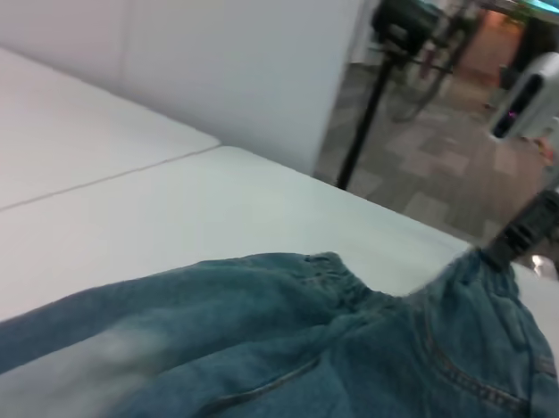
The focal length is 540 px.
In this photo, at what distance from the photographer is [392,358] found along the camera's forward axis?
40.1 centimetres

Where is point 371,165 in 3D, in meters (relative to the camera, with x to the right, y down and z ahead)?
(0.550, -0.263, 3.276)

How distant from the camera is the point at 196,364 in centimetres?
33.0

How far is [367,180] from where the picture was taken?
297.9cm

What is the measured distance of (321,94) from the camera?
2.844ft

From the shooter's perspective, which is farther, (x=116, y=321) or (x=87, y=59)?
(x=87, y=59)

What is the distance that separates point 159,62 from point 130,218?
47.0cm

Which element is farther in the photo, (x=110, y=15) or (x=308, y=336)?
(x=110, y=15)

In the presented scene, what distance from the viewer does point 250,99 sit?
2.980 feet

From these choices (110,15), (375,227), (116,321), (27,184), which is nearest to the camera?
(116,321)

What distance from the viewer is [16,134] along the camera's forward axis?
68.1 centimetres

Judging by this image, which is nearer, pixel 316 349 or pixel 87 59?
pixel 316 349

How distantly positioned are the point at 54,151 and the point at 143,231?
20.2 cm

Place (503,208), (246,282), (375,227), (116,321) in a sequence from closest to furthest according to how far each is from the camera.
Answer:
(116,321) < (246,282) < (375,227) < (503,208)

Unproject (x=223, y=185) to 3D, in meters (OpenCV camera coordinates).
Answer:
(-0.073, -0.031, 0.715)

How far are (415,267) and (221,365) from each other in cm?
36.7

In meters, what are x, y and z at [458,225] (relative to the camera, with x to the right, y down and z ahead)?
(0.886, 0.080, 2.715)

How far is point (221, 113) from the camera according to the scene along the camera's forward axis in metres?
0.933

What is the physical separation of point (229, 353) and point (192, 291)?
0.070 meters

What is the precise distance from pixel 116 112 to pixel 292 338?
60.4cm

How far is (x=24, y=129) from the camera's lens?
2.299 ft

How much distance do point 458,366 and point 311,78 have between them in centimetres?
56.8

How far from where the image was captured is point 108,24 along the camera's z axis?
95.5 centimetres
